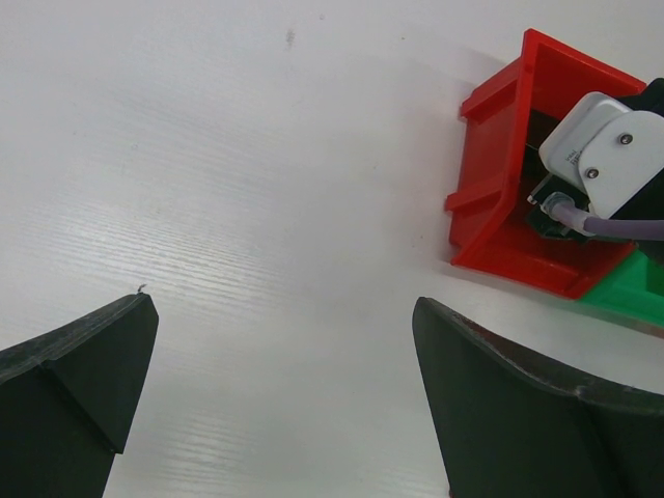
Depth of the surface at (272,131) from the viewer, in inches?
13.6 in
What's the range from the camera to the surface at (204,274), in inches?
12.3 in
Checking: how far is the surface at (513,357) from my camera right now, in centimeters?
9.4 cm
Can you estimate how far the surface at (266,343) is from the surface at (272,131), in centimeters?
16.1 cm
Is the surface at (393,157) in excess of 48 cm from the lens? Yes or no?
no
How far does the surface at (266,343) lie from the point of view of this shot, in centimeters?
32.0 cm
